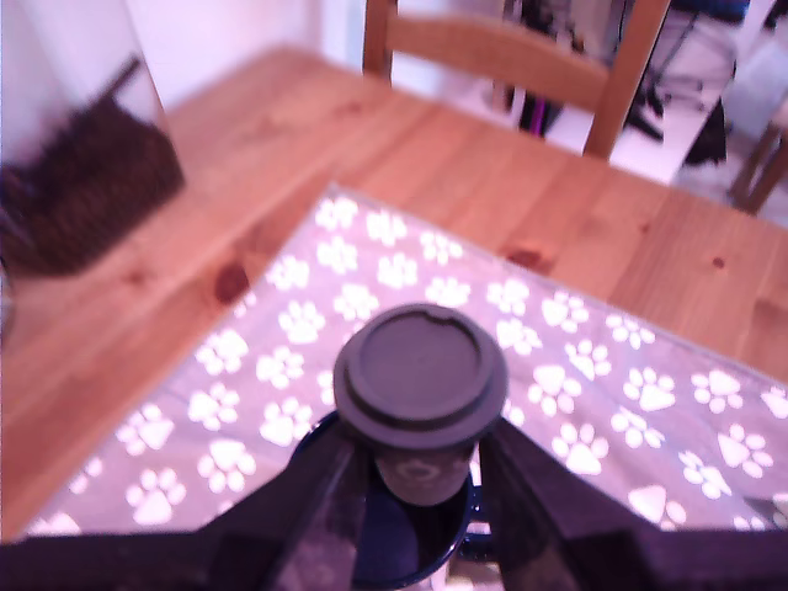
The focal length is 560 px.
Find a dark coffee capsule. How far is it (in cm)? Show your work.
Location: (419, 385)
Opposite edges: (372, 446), (486, 332)
Apparent span = √((486 − 372)² + (446 − 332)²) = 161 px
True span ≈ 3.0 cm
Distance from the camera = focal length × true span / apparent span = 560 × 3.0 / 161 = 10.4 cm
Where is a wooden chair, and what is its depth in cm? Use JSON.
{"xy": [517, 51], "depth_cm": 63.4}
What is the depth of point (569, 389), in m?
0.364
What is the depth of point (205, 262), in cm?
45.5
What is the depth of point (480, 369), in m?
0.101
